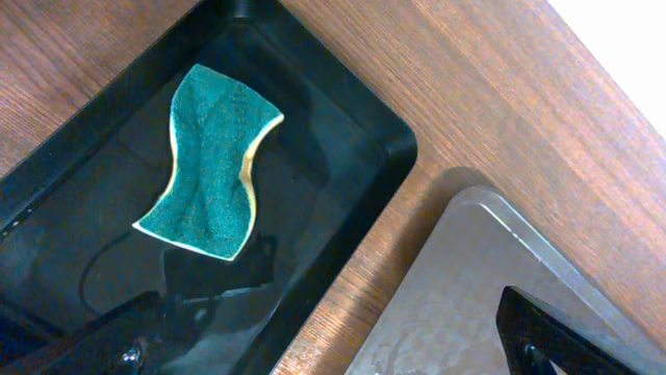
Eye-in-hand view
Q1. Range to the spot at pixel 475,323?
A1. 31.8 centimeters

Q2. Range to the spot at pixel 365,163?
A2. 29.2 centimeters

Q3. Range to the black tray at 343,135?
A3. 28.8 centimeters

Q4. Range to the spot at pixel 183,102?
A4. 21.9 centimeters

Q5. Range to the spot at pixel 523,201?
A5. 35.5 centimeters

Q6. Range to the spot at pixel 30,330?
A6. 20.5 centimeters

